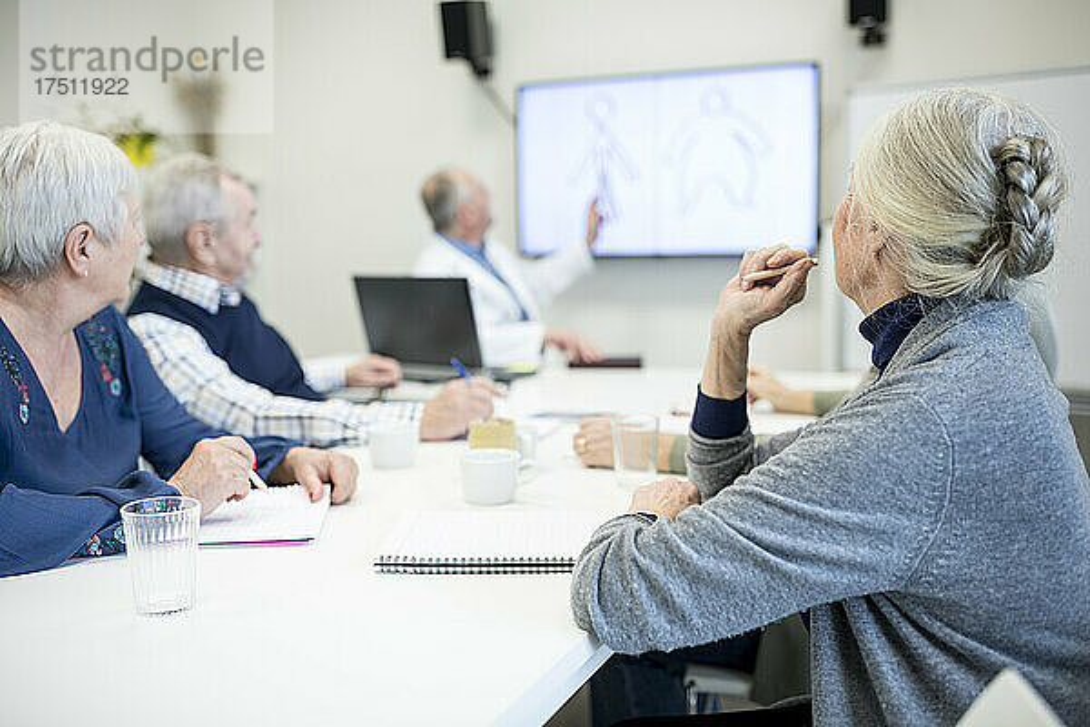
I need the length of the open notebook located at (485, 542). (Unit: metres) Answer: 0.28 meters
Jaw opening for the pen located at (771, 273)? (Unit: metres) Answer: 0.01 meters
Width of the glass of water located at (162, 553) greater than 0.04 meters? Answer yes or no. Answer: yes
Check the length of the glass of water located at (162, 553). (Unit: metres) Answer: 0.13 meters
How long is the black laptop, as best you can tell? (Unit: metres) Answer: 0.39 meters
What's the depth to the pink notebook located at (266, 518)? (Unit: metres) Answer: 2.08 meters
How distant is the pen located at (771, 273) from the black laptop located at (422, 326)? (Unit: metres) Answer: 1.56 meters
